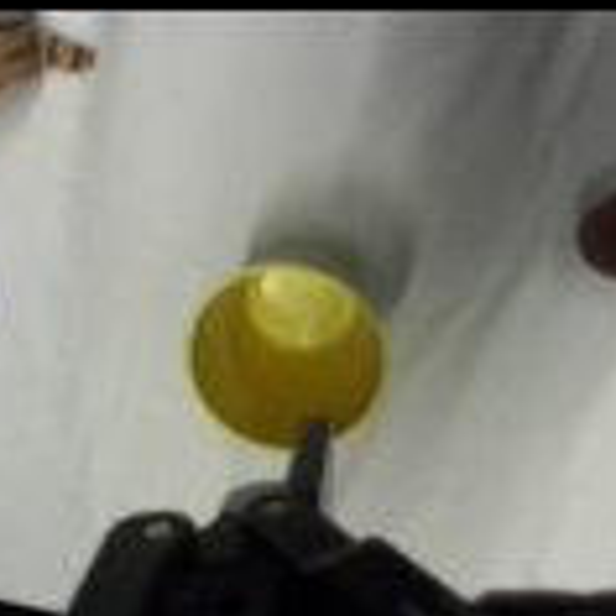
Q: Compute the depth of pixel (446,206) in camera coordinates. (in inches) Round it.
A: ~12 in
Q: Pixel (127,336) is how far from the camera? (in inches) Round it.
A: ~13 in
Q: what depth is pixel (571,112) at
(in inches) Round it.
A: ~11 in
